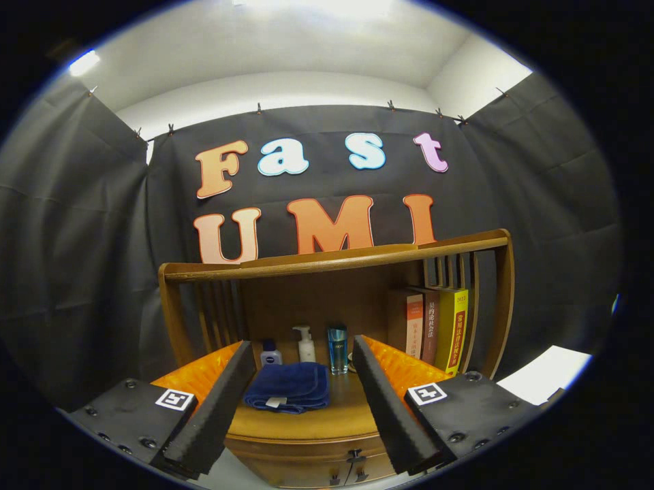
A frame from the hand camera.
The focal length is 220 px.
The z-distance from the camera to the small dark-capped bottle located at (271, 354) is 0.542 m.
The point at (144, 165) has a depth from the camera of 0.831 m.
The folded blue towel located at (287, 388) and the small dark-capped bottle located at (271, 354) are 0.165 m apart.
Of the folded blue towel located at (287, 388) and the white pump bottle located at (305, 345), the shallower in depth is the folded blue towel.
The distance between the lens and the point at (225, 331) is 0.430 m.
From the viewpoint of this photo, the blue bottle located at (337, 348) is 0.550 m away.
